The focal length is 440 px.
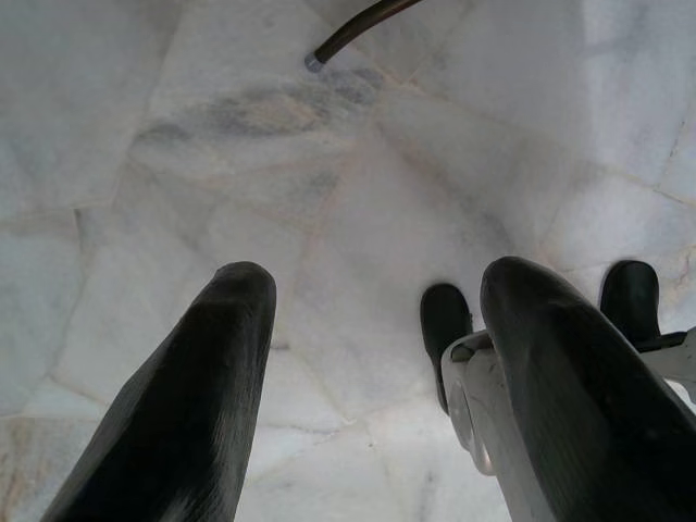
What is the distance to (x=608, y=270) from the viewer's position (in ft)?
2.05

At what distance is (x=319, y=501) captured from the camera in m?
0.67

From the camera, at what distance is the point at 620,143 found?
630 millimetres

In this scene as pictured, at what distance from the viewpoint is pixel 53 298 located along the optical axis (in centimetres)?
70.8

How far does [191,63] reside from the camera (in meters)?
0.69

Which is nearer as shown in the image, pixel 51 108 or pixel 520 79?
pixel 520 79

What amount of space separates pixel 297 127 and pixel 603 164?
1.446 ft

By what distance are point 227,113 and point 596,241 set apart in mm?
570

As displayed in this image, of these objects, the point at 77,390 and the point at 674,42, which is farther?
the point at 77,390

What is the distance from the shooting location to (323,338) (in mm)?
661

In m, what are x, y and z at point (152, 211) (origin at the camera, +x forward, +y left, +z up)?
(0.684, 0.305, 0.074)

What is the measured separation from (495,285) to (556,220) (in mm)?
595

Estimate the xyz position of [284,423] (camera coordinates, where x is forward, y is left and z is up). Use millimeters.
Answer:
(672, 100, -250)

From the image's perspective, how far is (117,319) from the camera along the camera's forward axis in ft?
2.29

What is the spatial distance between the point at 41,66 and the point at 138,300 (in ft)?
1.44

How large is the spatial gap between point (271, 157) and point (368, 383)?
1.201ft

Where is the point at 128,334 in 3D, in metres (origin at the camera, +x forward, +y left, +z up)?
(0.695, 0.348, -0.118)

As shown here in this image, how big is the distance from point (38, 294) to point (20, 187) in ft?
0.61

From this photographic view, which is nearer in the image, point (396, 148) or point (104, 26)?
point (396, 148)

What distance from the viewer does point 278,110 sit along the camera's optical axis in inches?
25.87

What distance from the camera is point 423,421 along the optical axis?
65.1 centimetres
